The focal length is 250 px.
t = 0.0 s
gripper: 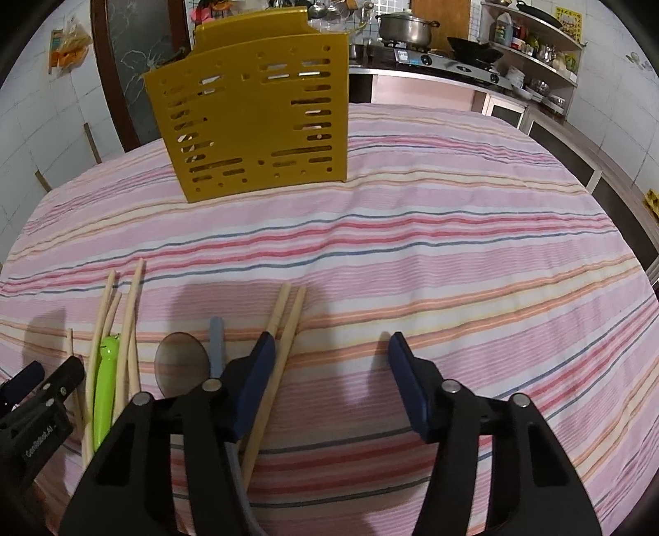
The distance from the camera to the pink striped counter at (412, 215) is 183 millimetres.
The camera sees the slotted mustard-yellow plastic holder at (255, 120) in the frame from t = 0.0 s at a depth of 162 millimetres.
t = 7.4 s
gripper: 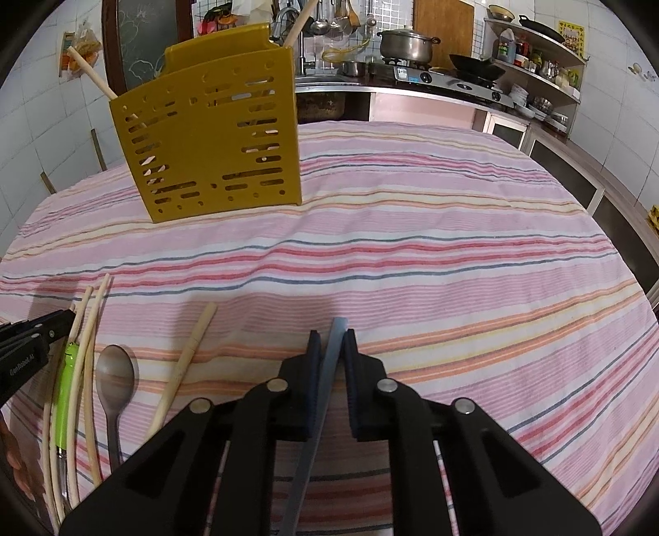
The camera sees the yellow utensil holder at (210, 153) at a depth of 166 millimetres.
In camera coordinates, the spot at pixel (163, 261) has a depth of 163 millimetres.
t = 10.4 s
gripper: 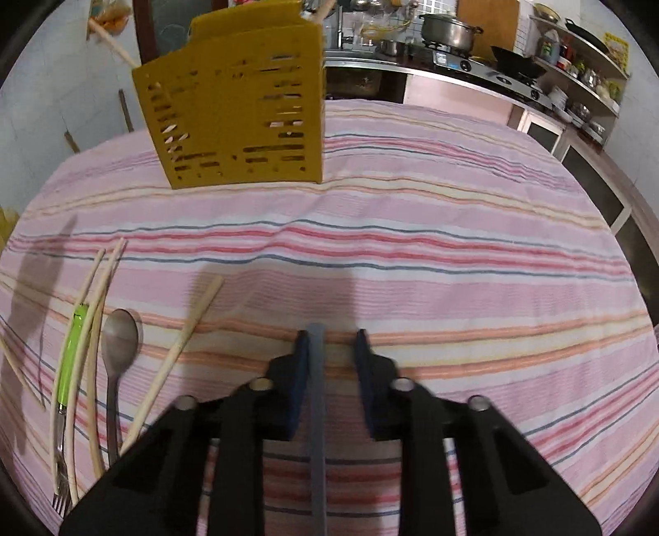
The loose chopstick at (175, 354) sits 116 millimetres from the camera.
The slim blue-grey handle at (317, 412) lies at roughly 102 millimetres from the camera.
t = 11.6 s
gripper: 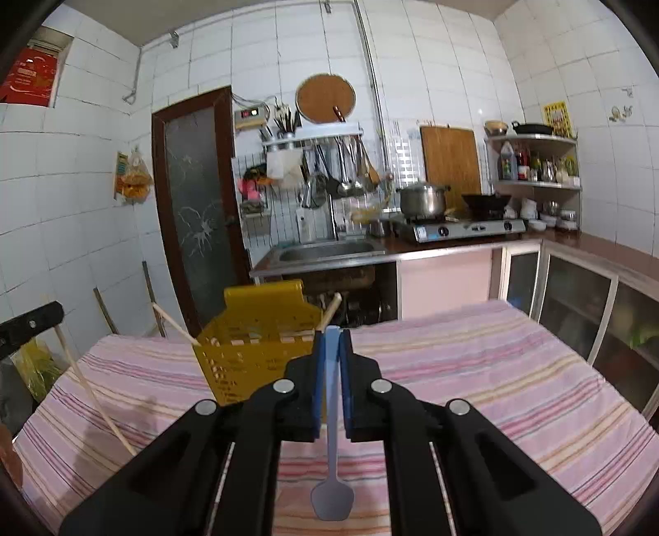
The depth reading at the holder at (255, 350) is 252 millimetres.
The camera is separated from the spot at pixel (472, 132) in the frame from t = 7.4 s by 349 millimetres.
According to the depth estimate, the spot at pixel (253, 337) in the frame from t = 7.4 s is 127 millimetres from the camera.
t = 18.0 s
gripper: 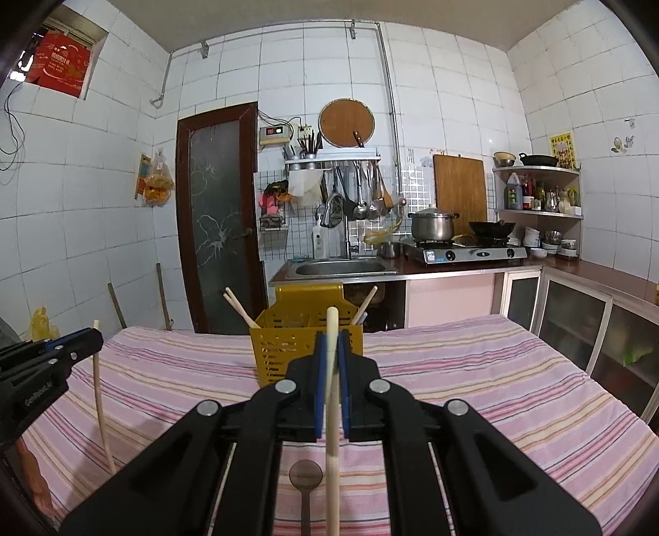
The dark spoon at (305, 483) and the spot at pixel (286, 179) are 1582 millimetres apart.
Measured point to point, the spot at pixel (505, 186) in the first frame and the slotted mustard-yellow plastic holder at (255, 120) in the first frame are 254 millimetres apart.
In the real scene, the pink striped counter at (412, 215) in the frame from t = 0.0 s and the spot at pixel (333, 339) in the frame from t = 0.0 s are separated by 113 millimetres, point to point.
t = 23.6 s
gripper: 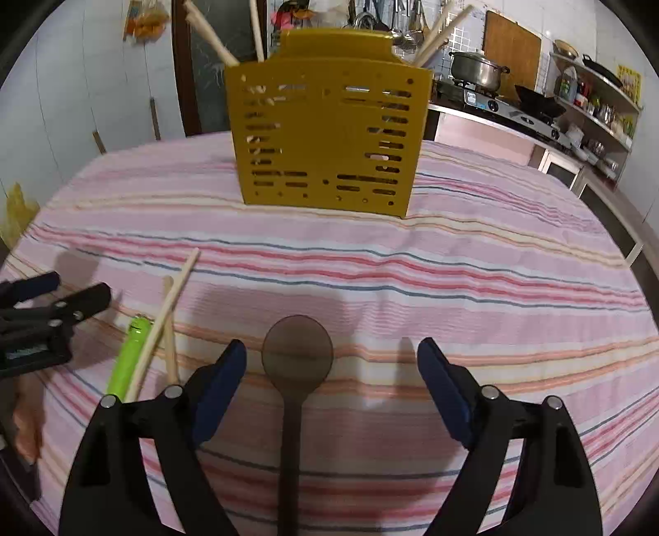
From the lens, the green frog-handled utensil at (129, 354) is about 112 millimetres away.
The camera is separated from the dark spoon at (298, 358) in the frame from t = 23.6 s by 126 millimetres.
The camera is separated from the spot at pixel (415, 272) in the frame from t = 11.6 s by 1076 millimetres.
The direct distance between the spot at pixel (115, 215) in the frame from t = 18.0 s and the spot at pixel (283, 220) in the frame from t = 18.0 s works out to 1141 millimetres.
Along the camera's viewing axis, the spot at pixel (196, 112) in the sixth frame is 1266 millimetres out.
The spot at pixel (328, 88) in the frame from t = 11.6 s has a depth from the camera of 1287 millimetres.
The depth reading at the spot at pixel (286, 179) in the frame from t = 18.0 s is 1533 millimetres.
